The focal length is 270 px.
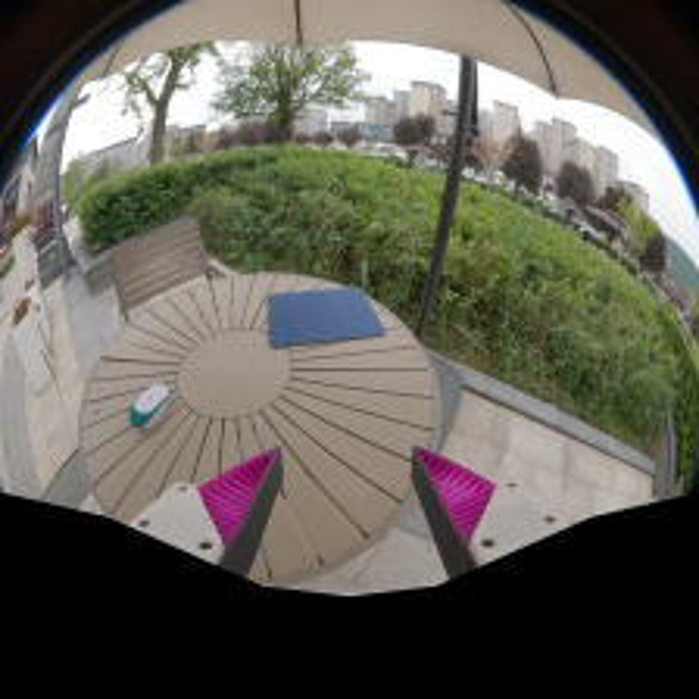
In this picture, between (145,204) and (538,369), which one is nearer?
(538,369)

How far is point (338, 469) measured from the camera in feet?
1.190

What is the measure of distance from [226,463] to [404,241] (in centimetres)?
158.4

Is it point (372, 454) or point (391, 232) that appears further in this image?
point (391, 232)

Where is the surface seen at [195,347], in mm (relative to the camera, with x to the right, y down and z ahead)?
(-328, -1, 513)

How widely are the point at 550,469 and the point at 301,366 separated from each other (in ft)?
4.872

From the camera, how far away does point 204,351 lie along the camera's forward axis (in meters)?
0.510

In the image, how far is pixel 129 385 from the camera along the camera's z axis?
412mm

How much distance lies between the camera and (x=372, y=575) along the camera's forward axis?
69.1cm

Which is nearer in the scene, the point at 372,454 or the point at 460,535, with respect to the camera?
the point at 460,535

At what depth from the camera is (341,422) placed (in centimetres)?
42.3

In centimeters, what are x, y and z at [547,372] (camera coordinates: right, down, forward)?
(123.1, 15.3, 136.3)

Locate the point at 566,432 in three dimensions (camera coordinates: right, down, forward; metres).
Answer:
(1.388, 0.538, 1.258)

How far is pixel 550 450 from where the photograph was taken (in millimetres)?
1178

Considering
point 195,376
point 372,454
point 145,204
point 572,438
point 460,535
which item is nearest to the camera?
point 460,535

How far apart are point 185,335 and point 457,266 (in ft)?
4.540

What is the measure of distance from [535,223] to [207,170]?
11.859 feet

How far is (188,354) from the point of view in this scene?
498mm

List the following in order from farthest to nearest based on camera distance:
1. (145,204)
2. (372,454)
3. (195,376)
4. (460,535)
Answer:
(145,204) > (195,376) > (372,454) > (460,535)

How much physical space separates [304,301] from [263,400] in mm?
306

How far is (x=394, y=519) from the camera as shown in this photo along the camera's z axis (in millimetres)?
311

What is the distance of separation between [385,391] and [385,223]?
1.479 m

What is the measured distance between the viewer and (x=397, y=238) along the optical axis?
5.268 feet
